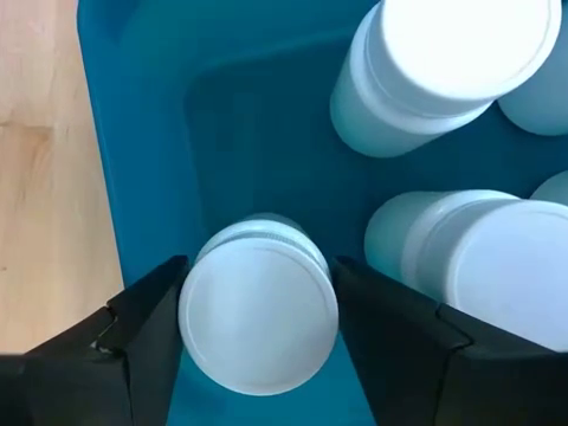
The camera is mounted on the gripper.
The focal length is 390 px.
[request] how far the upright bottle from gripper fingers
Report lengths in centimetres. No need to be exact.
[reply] roughly 3 cm
